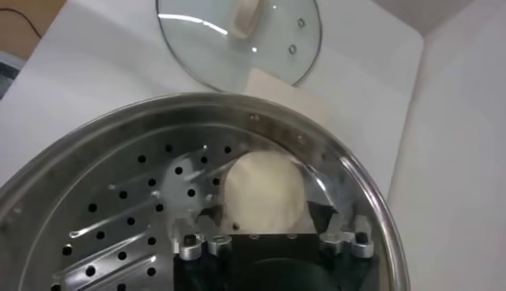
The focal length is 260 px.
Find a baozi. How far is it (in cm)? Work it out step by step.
Location: (262, 191)
Edges: (224, 192), (304, 192)
Size in the image = 304 - 224 = 80 px
Real size: about 7.5 cm
Distance from the camera = focal length * real size / size in the image = 260 * 7.5 / 80 = 24.4 cm
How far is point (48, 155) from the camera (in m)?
0.159
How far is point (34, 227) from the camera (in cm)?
18.9
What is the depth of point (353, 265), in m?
0.143
